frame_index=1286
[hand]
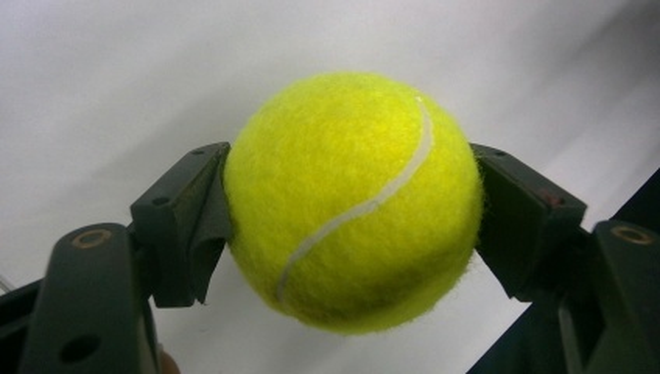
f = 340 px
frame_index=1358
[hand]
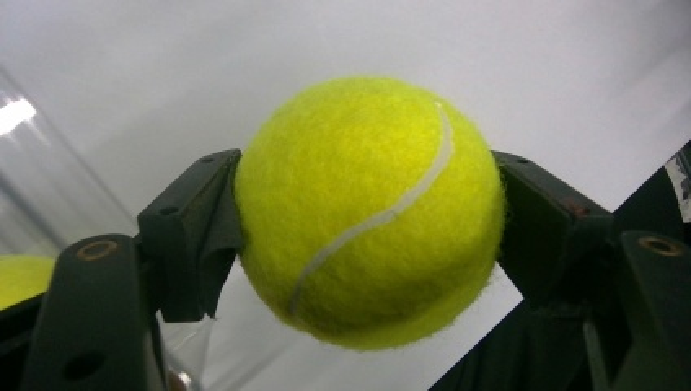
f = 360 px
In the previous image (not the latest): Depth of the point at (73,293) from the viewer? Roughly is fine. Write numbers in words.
Five centimetres.
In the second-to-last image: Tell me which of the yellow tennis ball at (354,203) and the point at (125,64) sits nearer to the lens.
The yellow tennis ball at (354,203).
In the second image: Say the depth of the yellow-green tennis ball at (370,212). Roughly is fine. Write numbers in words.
Six centimetres.
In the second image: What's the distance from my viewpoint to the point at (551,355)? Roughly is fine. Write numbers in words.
Twenty-nine centimetres.
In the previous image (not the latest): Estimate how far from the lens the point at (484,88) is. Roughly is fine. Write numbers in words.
Seventeen centimetres.
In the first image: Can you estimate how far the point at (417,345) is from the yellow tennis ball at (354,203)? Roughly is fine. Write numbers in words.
Fourteen centimetres.
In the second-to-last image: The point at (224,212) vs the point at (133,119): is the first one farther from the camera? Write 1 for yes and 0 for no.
0
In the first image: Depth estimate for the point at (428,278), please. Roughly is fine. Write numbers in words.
Six centimetres.
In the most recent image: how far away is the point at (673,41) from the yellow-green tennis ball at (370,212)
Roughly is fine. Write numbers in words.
Thirty-five centimetres.
